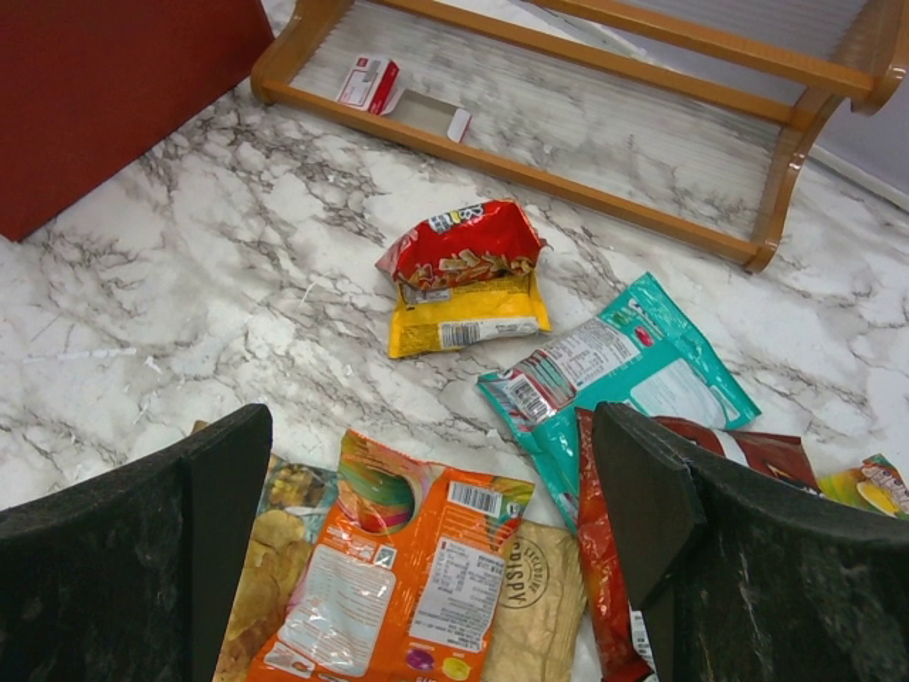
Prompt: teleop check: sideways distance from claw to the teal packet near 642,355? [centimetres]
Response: 15 centimetres to the right.

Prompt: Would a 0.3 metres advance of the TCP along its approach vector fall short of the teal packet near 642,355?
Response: Nope.

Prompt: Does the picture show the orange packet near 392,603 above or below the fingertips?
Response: Below.

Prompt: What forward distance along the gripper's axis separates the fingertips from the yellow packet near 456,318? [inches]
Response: 8 inches.

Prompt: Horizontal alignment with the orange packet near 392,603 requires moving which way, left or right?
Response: Left.

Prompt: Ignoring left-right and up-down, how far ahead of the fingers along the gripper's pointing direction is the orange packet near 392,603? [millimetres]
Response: 11 millimetres.

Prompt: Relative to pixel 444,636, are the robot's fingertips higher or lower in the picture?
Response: Higher.

